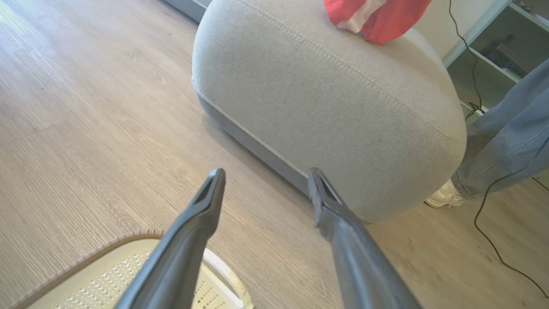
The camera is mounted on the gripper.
how far between the spot at pixel column 110, row 81 and the spot at pixel column 251, row 281
Report lengths in centimetres. Round it.
=> Approximately 62 centimetres.
At what distance from the camera does the spot at pixel column 251, row 281 appear in centimetres? Round it.
=> 39 centimetres, roughly.
checking depth order, the spot at pixel column 330, row 292 or the spot at pixel column 122, row 244 nearer the camera?
=> The spot at pixel column 122, row 244, I think.
The spot at pixel column 256, row 131 — depth in centimetres? Round it.
=> 46 centimetres from the camera.
depth of the spot at pixel column 262, row 29
Report lengths in centimetres. Round it.
=> Somewhere near 36 centimetres.
Say the depth of the spot at pixel column 77, row 101. Report lengths in centimetres. Round it.
=> Its depth is about 49 centimetres.
From the camera, how far is the spot at pixel column 110, row 81 in centimetres? Round it.
=> Close to 57 centimetres.
